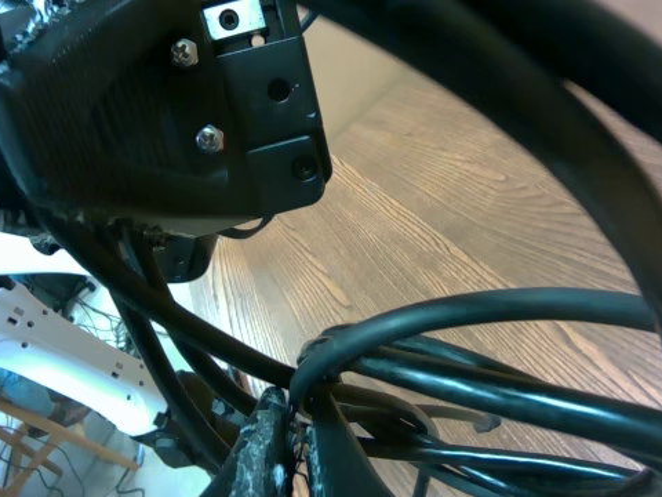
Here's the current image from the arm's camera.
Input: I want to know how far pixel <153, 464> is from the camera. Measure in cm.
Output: 203.6 cm
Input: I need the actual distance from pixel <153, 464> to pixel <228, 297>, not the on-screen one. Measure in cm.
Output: 161.1 cm
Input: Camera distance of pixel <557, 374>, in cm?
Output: 43.7 cm
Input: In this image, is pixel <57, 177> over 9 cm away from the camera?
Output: no
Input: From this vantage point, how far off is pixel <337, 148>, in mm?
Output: 1012 mm
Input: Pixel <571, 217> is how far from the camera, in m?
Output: 0.545 m
